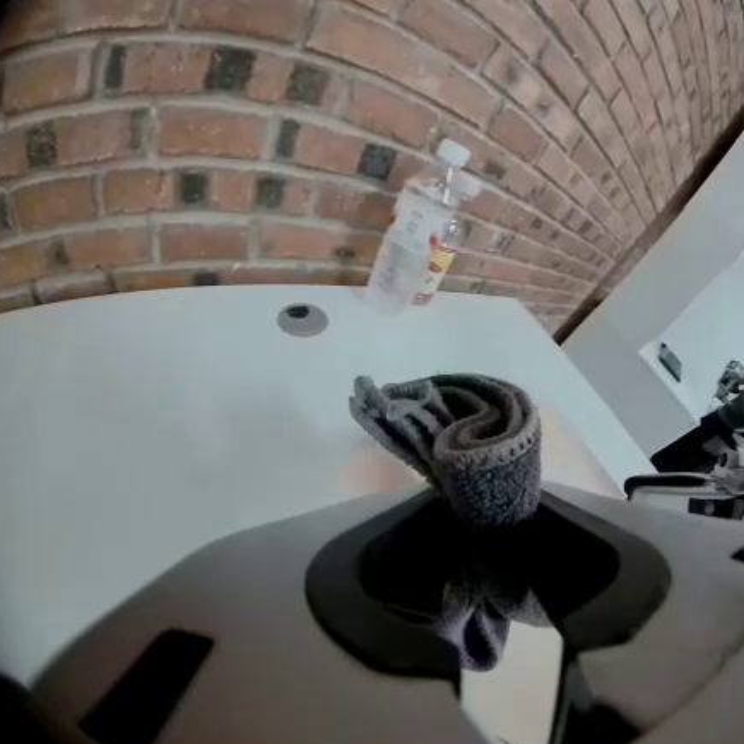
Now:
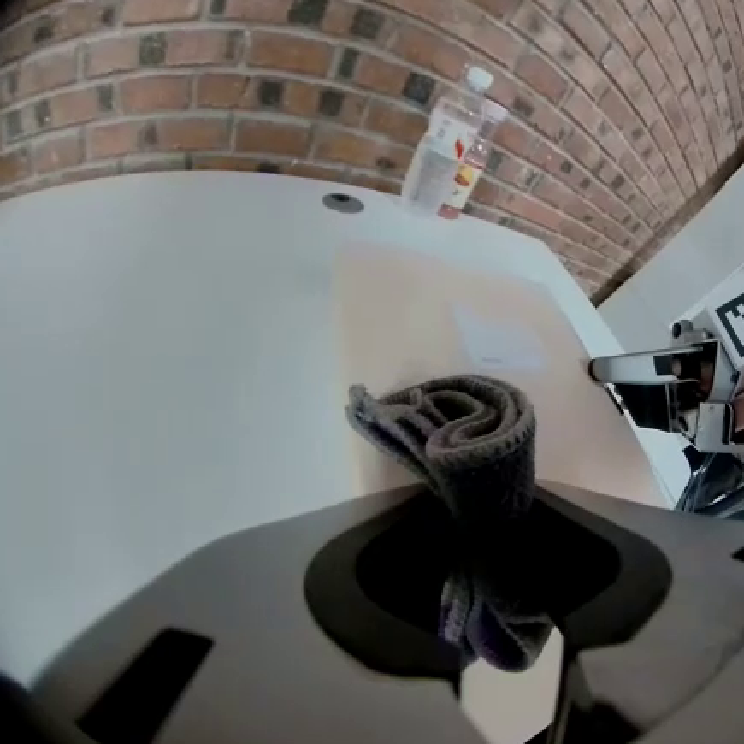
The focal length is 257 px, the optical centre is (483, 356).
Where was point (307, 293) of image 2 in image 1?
[300, 482]
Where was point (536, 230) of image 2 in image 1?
[506, 286]
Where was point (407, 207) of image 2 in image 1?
[378, 306]
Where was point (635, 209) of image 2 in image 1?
[600, 246]
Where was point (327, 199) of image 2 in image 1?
[285, 315]
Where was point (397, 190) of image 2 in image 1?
[362, 282]
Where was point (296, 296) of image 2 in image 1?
[290, 491]
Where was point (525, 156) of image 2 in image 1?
[497, 220]
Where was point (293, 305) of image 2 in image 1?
[291, 505]
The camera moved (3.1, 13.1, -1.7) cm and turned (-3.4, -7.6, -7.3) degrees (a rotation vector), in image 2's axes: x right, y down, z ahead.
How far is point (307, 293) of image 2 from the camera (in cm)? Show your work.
Same point in image 1: (300, 482)
Lens distortion: too large to triangulate
Depth by eye ≈ 20.9 cm
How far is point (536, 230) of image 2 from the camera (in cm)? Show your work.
Same point in image 1: (506, 286)
Lens distortion: too large to triangulate
Depth by eye ≈ 62.7 cm
